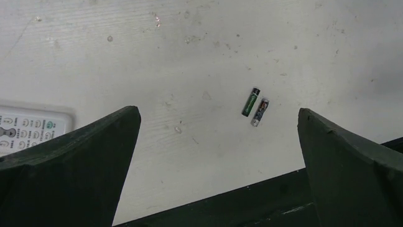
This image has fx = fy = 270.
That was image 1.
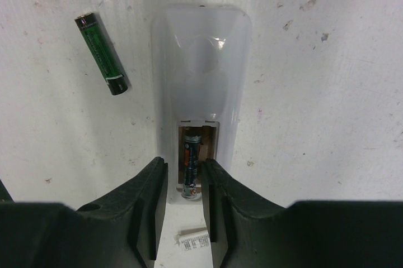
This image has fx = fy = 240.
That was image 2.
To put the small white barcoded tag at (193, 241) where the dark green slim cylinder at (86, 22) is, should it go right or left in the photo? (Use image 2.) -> Left.
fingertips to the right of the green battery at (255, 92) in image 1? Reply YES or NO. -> NO.
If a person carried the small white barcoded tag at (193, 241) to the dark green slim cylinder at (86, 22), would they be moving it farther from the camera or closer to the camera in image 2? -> Closer.
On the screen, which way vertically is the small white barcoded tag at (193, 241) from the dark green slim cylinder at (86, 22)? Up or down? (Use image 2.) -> Down.
